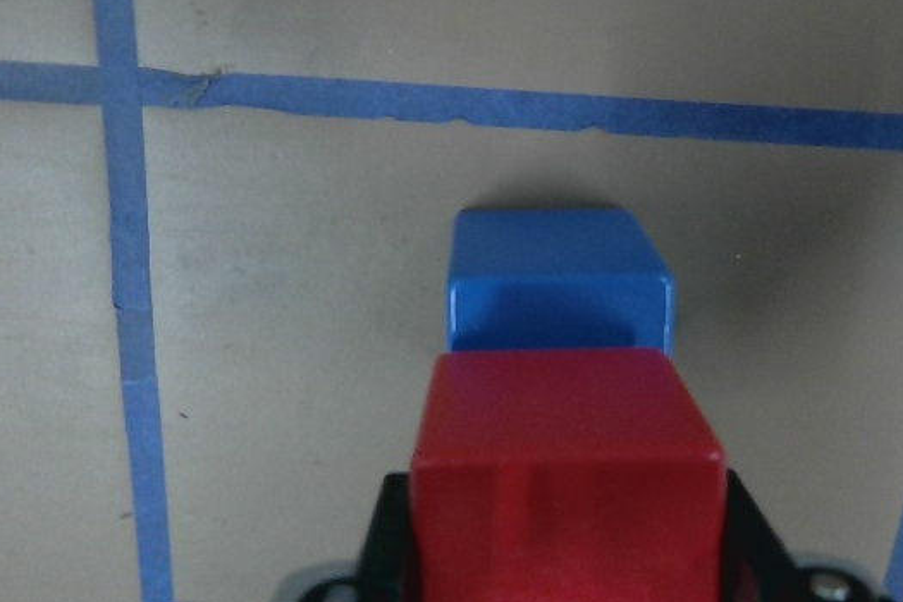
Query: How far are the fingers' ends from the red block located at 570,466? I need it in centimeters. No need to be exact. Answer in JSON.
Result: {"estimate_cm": 4}
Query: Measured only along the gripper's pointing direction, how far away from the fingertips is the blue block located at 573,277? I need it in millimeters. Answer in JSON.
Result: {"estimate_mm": 16}
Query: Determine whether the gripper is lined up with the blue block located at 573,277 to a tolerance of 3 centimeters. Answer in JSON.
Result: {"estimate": false}
